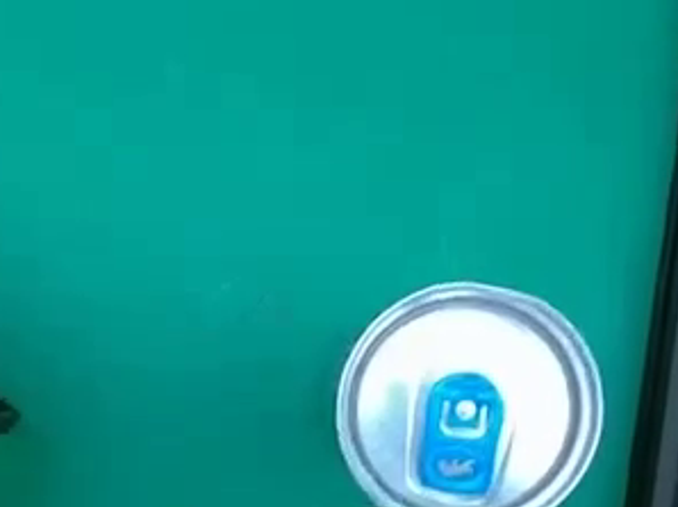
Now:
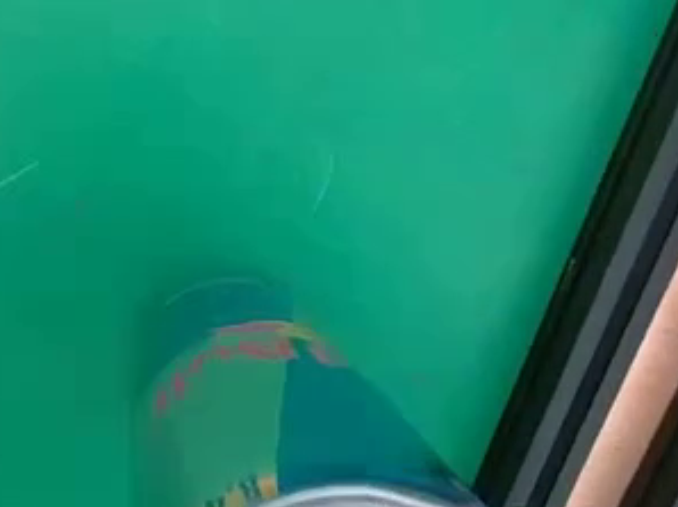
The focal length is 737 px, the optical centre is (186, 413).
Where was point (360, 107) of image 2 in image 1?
[454, 203]
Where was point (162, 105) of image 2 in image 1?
[312, 228]
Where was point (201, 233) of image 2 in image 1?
[352, 308]
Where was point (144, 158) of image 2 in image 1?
[304, 264]
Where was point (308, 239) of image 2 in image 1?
hidden
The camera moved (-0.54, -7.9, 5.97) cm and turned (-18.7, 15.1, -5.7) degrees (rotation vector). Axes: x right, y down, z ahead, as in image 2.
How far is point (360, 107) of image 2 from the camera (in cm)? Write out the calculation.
In image 1: (454, 203)
Lens distortion: small
Without the rotation = (454, 203) rotated by (18.7, -15.1, 5.7) degrees = (305, -47)
Disparity in y = -47 - 107 = -154 px
Pixels from centre = -47 - 413 = -460 px
Depth = (focal length · move down - pixels from centre · move ahead) / disparity = (737 · (-7.9) - (-460) · 5.97) / (-154) = (-5822.3 - (-2746.2)) / (-154) = -3076.1 / (-154) = 20.0 cm
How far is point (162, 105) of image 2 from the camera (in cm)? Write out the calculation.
In image 1: (312, 228)
Lens distortion: small
Without the rotation = (312, 228) rotated by (18.7, -15.1, 5.7) degrees = (152, -51)
Disparity in y = -51 - 105 = -156 px
Pixels from centre = -51 - 413 = -464 px
Depth = (focal length · move down - pixels from centre · move ahead) / disparity = (737 · (-7.9) - (-464) · 5.97) / (-156) = (-5822.3 - (-2770.08)) / (-156) = -3052.22 / (-156) = 19.6 cm
